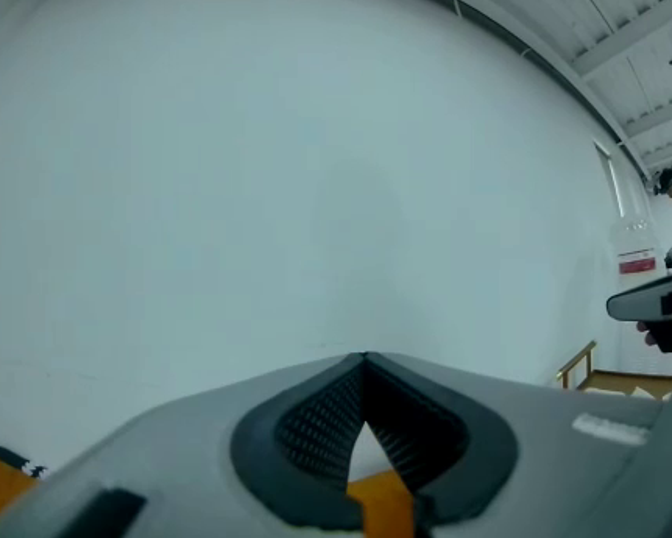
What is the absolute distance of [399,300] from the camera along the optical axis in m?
0.553

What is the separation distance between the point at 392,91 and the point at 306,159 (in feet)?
1.319

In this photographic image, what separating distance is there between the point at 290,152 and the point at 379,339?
1.597 feet

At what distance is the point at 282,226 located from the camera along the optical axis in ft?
1.638

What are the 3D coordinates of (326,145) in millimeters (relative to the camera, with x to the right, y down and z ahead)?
(-27, -307, 539)

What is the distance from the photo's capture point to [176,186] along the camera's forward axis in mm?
446

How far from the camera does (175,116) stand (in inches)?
17.63

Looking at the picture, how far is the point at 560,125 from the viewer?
958 millimetres

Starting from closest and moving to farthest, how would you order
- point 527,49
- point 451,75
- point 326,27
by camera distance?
point 326,27, point 451,75, point 527,49

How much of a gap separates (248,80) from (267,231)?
1.411ft

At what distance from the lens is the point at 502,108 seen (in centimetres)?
77.0

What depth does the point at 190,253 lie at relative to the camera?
44.8 cm

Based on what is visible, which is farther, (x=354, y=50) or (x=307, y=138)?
(x=354, y=50)

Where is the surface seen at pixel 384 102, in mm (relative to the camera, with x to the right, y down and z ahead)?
(141, -505, 598)

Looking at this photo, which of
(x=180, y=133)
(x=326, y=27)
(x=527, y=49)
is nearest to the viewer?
(x=180, y=133)

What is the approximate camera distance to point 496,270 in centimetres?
64.7

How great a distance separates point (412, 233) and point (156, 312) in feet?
1.994

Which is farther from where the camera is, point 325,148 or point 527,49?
point 527,49

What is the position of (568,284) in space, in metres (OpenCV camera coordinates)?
(1.013, 0.100, 0.766)

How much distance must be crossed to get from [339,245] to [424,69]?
78.0cm

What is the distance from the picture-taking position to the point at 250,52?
0.503 metres

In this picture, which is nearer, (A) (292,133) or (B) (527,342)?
(A) (292,133)

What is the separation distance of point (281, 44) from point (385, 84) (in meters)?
0.357
